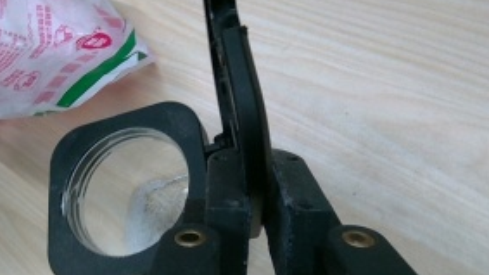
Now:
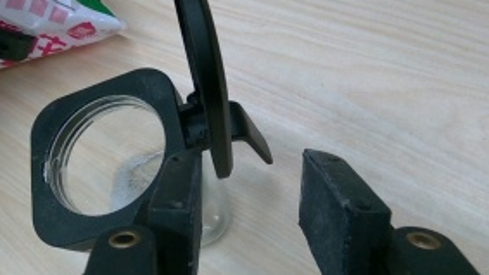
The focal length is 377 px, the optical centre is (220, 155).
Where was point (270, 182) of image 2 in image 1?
hidden
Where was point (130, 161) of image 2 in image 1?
[147, 185]
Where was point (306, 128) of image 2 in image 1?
[329, 159]
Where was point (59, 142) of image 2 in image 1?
[78, 172]
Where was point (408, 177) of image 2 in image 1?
[436, 215]
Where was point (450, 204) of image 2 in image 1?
[481, 246]
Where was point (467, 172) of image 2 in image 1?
out of view
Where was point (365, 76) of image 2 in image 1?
[391, 107]
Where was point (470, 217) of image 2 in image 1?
out of view
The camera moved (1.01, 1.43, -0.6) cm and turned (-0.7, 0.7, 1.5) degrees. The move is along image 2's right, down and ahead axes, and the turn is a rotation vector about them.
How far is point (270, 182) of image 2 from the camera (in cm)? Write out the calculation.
Match in image 1: hidden, so can't triangulate
Depth ~ 22.7 cm
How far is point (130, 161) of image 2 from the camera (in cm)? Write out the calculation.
Match in image 1: (147, 185)
Lens distortion: small
With the camera's turn undone = (147, 185) rotated by (0.7, -0.7, -1.5) degrees = (143, 182)
Shift in y = 182 - 161 = 21 px
Pixels from centre = 182 - 155 = 27 px
Depth = (focal length * move down - pixels from centre * move ahead) / shift = (377 * 1.43 - 27 * (-0.6)) / 21 = (539.11 - (-16.2)) / 21 = 555.31 / 21 = 26.4 cm
